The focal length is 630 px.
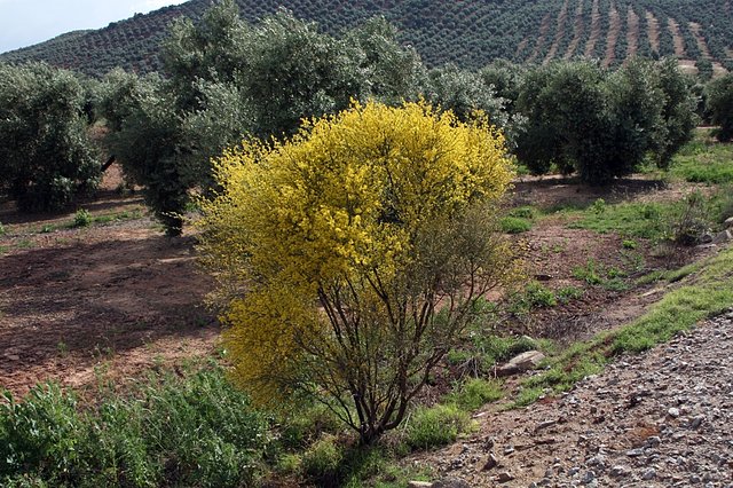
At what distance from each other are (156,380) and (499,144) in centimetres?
654

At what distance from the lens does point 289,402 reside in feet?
25.1

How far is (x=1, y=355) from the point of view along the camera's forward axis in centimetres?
1055

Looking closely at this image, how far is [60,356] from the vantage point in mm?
10578

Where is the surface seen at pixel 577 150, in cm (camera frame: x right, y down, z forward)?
(739, -326, 2186)

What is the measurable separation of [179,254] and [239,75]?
20.7ft

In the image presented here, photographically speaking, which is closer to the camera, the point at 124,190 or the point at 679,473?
the point at 679,473

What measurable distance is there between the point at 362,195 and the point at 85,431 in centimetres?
438

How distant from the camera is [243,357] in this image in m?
7.25

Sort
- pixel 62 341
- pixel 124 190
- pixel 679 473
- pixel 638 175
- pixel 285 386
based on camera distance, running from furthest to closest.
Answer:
1. pixel 124 190
2. pixel 638 175
3. pixel 62 341
4. pixel 285 386
5. pixel 679 473

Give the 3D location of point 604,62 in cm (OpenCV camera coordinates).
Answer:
(1855, -1417, 4878)

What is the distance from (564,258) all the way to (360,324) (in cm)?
812

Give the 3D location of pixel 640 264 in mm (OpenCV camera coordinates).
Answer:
(6082, 444, 13859)

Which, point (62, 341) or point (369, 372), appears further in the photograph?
point (62, 341)

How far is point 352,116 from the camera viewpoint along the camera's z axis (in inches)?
298

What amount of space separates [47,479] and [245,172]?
4.21 metres

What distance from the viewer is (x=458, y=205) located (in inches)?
321

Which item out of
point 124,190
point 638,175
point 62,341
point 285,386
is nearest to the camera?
point 285,386

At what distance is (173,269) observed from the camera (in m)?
15.8

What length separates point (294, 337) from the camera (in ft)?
24.0

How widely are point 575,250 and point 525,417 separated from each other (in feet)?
26.2

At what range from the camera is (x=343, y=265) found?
21.8 ft
